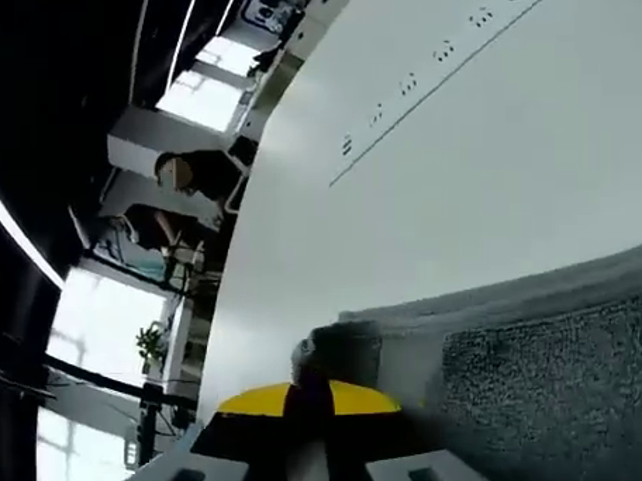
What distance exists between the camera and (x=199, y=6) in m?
4.03

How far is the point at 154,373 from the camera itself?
8.350 feet

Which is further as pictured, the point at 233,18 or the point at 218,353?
the point at 233,18

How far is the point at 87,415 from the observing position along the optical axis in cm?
260.8

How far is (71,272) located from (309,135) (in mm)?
4745

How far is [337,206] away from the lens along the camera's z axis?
251mm

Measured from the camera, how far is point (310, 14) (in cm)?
183.4

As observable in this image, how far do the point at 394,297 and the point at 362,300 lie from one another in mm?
28

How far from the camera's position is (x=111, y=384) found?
62.0cm

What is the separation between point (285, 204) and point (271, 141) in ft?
1.21

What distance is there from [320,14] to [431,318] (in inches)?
97.20

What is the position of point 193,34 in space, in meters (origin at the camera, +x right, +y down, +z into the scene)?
(-2.502, -4.272, 4.599)

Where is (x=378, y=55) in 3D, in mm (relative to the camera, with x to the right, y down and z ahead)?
(67, -206, 282)

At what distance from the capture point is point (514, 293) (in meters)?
0.09

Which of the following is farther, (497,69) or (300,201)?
(300,201)

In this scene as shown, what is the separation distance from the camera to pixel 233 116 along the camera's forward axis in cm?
493.7

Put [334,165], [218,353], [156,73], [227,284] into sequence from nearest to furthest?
[334,165]
[218,353]
[227,284]
[156,73]

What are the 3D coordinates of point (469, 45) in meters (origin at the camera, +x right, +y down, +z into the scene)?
(0.102, -0.131, 0.149)

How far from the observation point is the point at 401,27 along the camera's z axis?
251mm

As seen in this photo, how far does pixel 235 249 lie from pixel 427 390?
1.842ft

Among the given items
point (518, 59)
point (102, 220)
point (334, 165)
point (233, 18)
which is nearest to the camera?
point (518, 59)

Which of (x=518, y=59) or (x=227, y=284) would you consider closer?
(x=518, y=59)

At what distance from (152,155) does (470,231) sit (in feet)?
14.38
